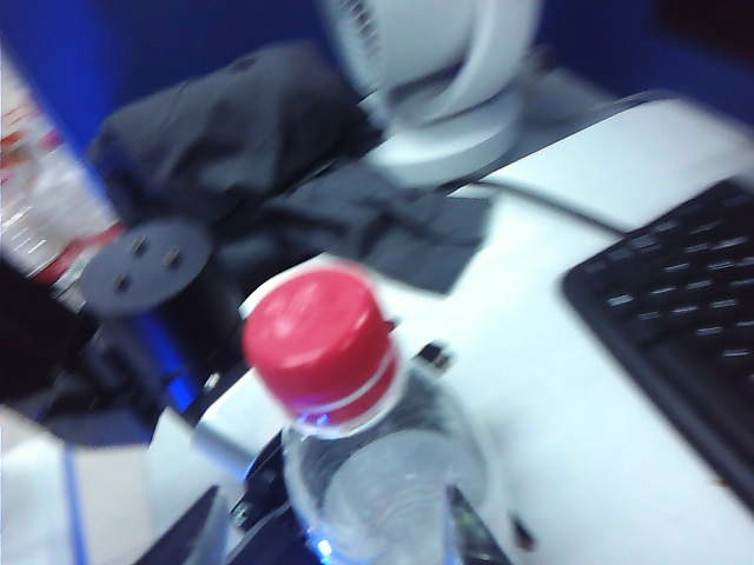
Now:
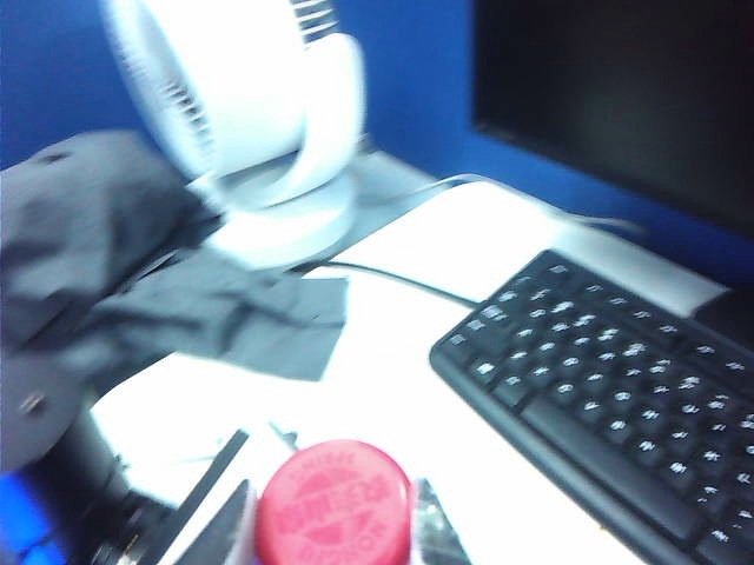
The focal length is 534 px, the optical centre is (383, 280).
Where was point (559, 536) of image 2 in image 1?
[666, 479]
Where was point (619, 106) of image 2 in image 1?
out of view
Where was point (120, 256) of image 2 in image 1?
[288, 160]
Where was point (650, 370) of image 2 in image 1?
out of view
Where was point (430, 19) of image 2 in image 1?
out of view
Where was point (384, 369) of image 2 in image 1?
[512, 289]
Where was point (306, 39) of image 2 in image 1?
out of view
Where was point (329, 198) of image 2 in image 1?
[491, 114]
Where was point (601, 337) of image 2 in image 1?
out of view
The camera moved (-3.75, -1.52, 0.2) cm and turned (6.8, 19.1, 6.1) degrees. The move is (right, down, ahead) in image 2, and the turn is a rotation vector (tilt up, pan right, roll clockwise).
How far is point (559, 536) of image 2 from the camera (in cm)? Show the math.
Match in image 1: (666, 479)
Lens distortion: small
Without the rotation = (666, 479) rotated by (-6.8, -19.1, -6.1) degrees = (494, 506)
Parallax in x = 494 - 559 = -65 px
Pixels from centre = 494 - 383 = 111 px
Depth = (focal length * move right - pixels from centre * move ahead) / parallax = (534 * (-3.75) - 111 * 0.2) / (-65) = (-2002.5 - 22.2) / (-65) = -2024.7 / (-65) = 31.1 cm
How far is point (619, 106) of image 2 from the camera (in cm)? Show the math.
Match in image 1: out of view, so can't triangulate
Depth by eye: about 30.6 cm
